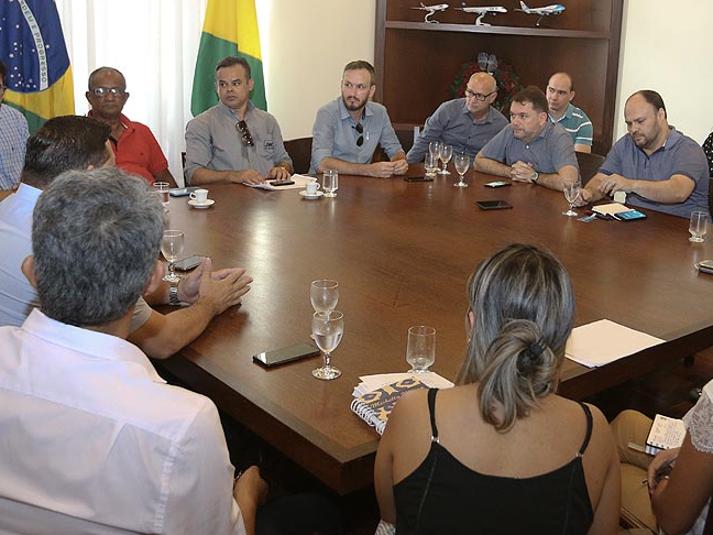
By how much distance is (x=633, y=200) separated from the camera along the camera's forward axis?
14.1 ft

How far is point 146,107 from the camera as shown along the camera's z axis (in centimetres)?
611

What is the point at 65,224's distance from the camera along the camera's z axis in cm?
159

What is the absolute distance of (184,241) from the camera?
10.5 ft

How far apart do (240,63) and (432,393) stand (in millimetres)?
3693

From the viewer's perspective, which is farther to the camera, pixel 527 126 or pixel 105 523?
pixel 527 126

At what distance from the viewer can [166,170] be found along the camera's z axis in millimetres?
5409

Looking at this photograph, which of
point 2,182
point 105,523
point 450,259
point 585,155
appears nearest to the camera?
point 105,523

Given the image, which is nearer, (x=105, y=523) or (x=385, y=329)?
(x=105, y=523)

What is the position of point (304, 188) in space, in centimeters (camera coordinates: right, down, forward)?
(-25, -38, 439)

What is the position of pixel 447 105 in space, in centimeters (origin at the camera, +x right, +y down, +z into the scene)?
(59, -105, 583)

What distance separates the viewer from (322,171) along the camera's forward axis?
4704 mm

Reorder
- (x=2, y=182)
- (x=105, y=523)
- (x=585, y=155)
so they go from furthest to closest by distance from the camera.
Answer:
1. (x=585, y=155)
2. (x=2, y=182)
3. (x=105, y=523)

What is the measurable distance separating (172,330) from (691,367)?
292 centimetres

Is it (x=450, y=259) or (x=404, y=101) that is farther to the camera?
(x=404, y=101)

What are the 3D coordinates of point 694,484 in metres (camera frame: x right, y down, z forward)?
(0.68, 0.44, 1.79)

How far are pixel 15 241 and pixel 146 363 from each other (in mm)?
1051

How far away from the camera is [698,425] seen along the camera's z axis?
5.82 ft

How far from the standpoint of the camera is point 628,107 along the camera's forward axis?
4361mm

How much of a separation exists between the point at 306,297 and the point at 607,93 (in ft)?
14.5

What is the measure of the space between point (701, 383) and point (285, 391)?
2701 millimetres

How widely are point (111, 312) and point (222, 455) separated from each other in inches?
12.4

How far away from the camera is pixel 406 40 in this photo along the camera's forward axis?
6867 millimetres
